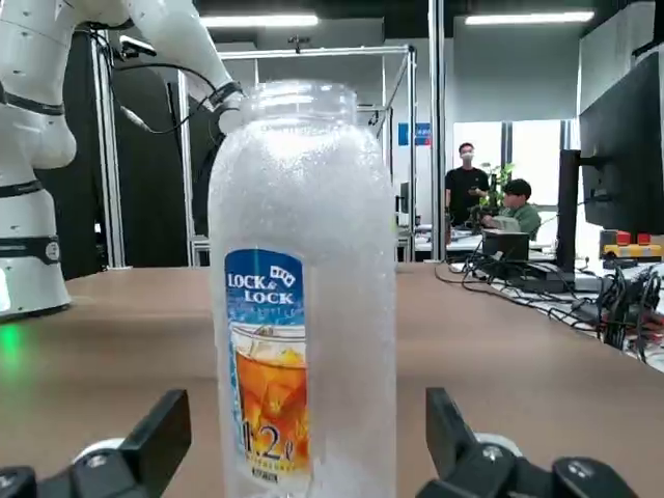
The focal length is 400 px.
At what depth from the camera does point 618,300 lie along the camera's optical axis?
0.574 m

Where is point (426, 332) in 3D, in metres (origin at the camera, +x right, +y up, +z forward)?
(0.144, -0.126, 0.617)

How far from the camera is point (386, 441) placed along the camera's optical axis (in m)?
0.194

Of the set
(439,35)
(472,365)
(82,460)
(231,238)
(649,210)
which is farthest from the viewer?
(439,35)

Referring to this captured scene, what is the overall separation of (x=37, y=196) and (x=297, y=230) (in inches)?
31.18

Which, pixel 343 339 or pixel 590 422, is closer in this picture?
pixel 343 339

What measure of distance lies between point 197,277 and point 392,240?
1.026 m

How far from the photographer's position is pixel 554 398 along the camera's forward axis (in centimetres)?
39.4

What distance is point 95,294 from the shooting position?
93.6 cm

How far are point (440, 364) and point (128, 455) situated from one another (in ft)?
1.421

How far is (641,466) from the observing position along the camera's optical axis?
289mm

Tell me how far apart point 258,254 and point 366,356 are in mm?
67

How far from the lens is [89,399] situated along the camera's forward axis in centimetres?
40.4

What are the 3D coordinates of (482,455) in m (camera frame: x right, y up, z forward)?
(0.036, -0.049, 0.095)

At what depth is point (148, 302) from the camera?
841 millimetres

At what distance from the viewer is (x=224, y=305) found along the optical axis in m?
0.174

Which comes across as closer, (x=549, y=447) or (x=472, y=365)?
(x=549, y=447)
